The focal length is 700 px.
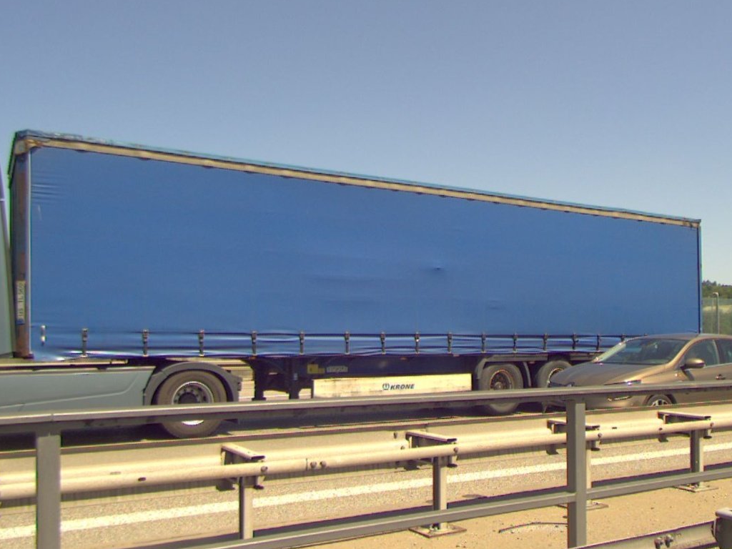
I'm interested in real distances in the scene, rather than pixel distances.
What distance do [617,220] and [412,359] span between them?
18.1 ft

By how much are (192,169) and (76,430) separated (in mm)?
3809

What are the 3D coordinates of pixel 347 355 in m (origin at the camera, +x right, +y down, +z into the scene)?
(-0.34, 1.46, 13.10)

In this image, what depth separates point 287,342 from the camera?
425 inches

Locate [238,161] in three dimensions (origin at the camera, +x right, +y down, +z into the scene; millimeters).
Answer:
(-1899, -1610, 10665)

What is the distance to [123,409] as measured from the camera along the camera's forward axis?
9565 millimetres

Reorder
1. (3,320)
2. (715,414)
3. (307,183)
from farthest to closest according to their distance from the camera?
(307,183)
(3,320)
(715,414)

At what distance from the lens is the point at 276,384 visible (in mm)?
10689

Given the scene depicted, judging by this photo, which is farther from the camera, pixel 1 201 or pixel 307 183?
pixel 307 183

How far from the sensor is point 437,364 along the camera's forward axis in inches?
503

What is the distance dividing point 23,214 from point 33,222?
1.20 ft

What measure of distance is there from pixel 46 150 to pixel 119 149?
93 centimetres

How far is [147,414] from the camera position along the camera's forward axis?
9.78 meters

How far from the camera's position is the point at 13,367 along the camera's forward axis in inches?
356

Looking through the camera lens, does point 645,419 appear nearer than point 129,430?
Yes

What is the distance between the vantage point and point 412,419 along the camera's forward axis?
1136 centimetres

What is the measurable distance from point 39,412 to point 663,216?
41.6 ft

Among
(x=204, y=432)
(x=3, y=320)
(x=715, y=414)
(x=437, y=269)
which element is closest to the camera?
(x=715, y=414)

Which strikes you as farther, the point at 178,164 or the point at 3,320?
the point at 178,164

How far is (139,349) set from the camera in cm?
981

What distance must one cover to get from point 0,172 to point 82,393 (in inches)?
115

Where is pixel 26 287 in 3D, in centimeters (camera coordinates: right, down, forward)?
(-434, 17, 917)

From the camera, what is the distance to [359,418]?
11.6m
